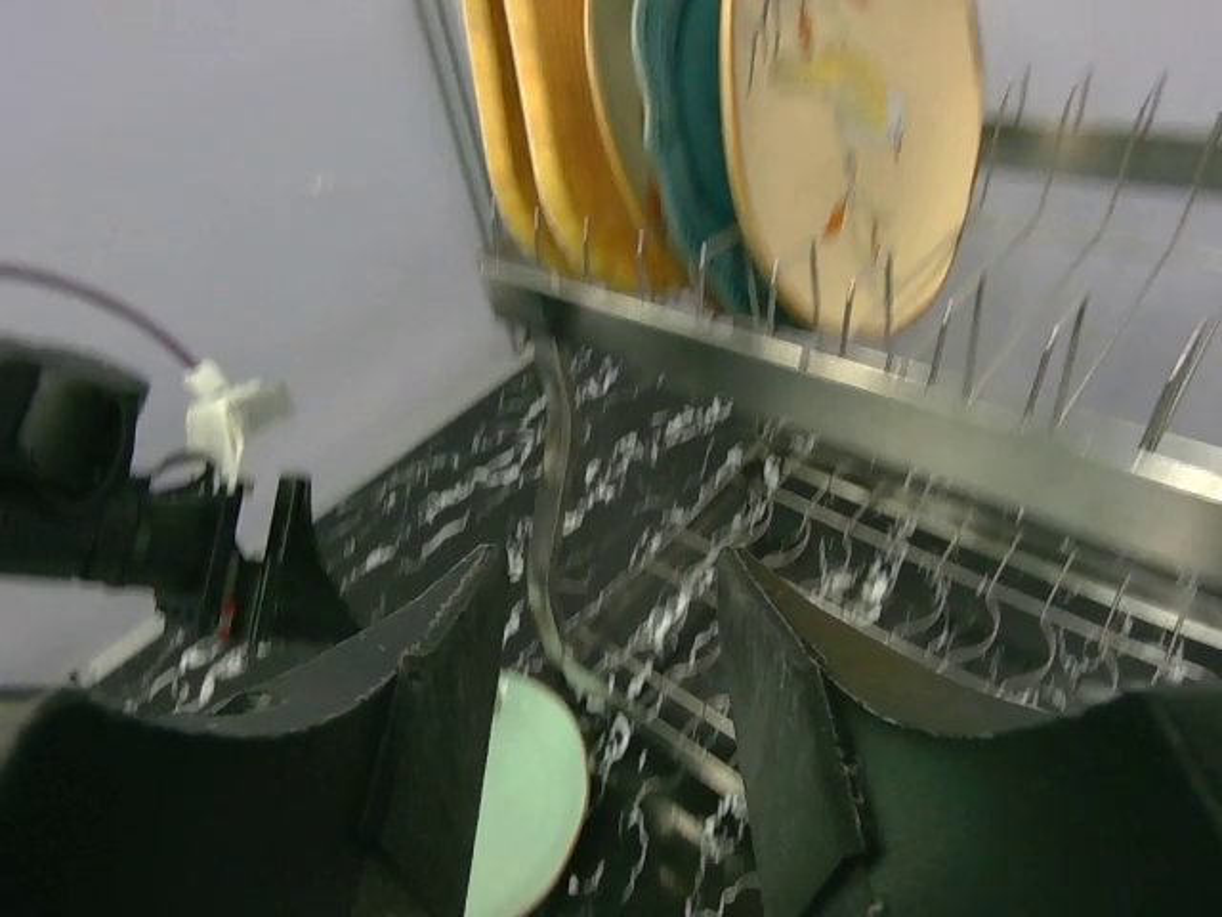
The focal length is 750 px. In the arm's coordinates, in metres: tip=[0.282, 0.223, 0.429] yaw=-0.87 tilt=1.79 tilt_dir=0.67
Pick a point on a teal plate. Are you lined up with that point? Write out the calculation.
Teal plate: at (676, 33)
Spot straight below the gripper: below the picture
Error right in the picture ≈ 0.034 m
Error up in the picture ≈ 0.214 m
Picture right, in the arm's axes = (cos(yaw), sin(yaw)) = (cos(-0.87), sin(-0.87)) = (0.645, -0.764)
Picture up, in the arm's axes = (-sin(yaw), cos(yaw)) = (0.764, 0.645)
Move = error right × picture right + error up × picture up = 0.034 × (0.645, -0.764) + 0.214 × (0.764, 0.645) = (0.185, 0.112) m
New position = tip + move = (0.282, 0.223) + (0.185, 0.112) = (0.467, 0.335) m
Distance to move = √(0.185² + 0.112²) = 0.216 m
Lined up (within 0.02 m)? 0.216 ≥ 0.02, so no
